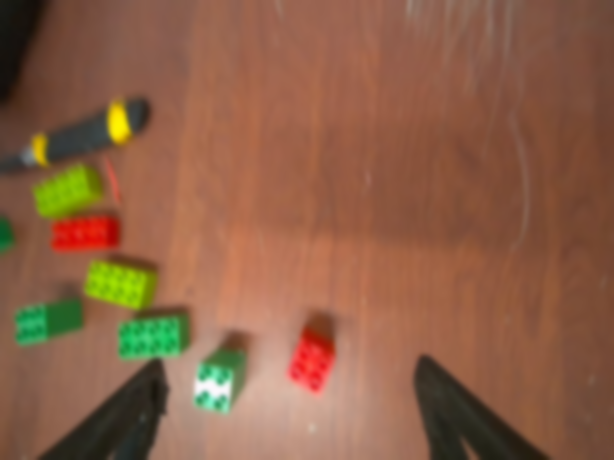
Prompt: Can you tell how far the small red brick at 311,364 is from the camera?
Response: 0.22 meters

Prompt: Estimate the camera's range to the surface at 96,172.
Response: 0.28 meters

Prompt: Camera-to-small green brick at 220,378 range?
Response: 0.21 meters

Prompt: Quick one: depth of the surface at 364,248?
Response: 0.25 meters

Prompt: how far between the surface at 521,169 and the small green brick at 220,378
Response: 0.32 meters

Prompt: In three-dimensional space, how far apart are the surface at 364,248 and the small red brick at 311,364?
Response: 0.11 meters

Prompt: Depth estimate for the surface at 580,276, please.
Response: 0.24 meters

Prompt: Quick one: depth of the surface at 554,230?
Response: 0.24 meters

